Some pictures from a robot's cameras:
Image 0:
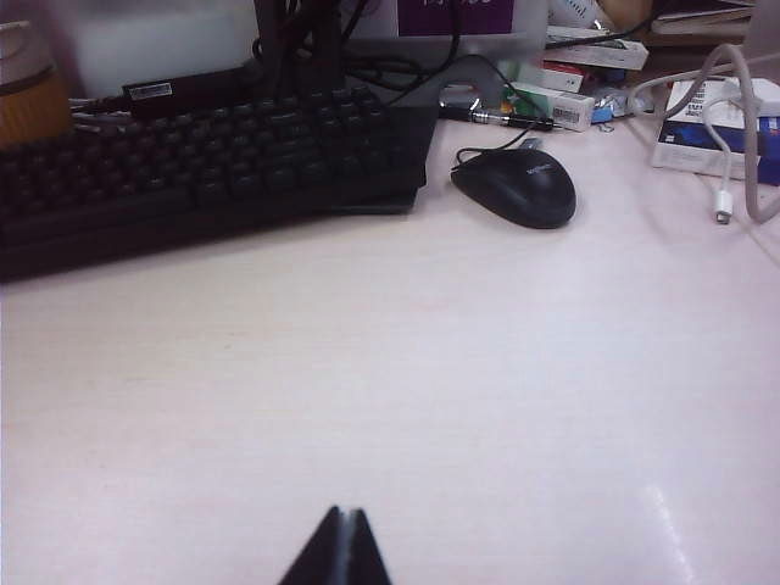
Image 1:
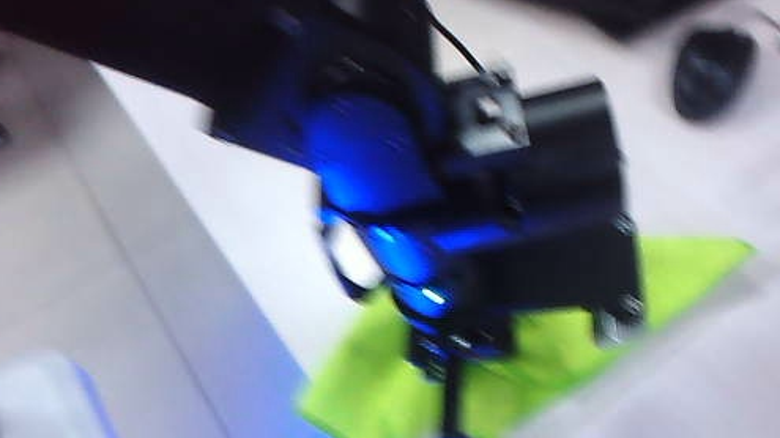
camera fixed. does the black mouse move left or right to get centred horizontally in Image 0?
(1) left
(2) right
1
